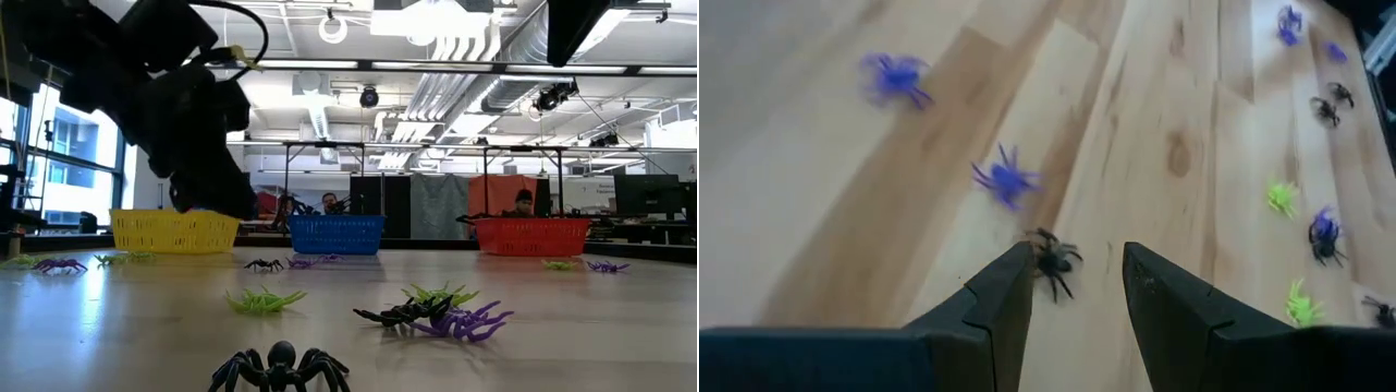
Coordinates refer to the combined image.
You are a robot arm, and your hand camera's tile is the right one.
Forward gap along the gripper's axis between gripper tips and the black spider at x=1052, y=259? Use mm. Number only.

49

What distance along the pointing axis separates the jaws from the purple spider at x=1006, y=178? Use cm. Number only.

7

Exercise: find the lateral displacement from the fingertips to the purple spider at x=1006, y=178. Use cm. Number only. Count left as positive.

3

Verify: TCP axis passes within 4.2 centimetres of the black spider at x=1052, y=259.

yes

